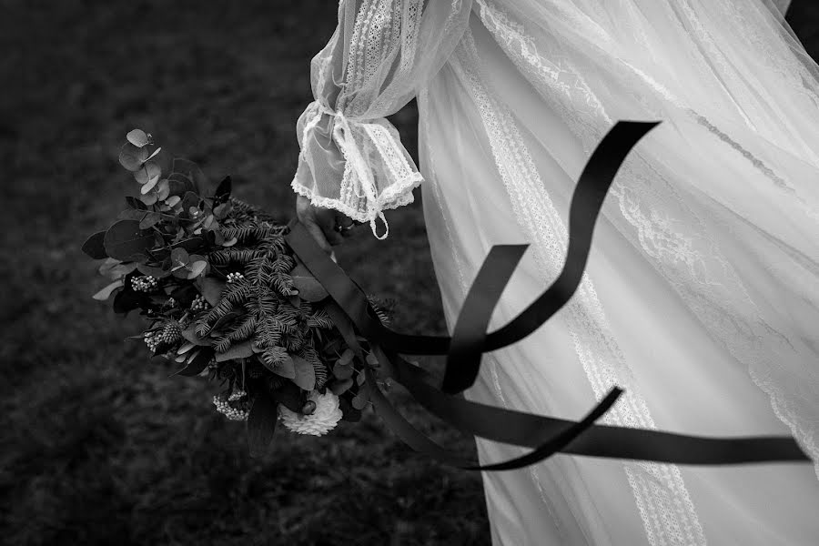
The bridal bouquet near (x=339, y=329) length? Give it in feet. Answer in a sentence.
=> It comes to about 3.3 ft.
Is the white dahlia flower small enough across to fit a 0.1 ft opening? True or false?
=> false
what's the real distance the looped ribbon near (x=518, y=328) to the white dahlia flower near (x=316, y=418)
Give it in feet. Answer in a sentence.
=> I get 1.2 ft.
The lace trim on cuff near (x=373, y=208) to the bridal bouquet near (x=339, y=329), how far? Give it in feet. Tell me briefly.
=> ~0.6 ft
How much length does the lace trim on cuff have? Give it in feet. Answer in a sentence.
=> I'd guess 0.5 ft.
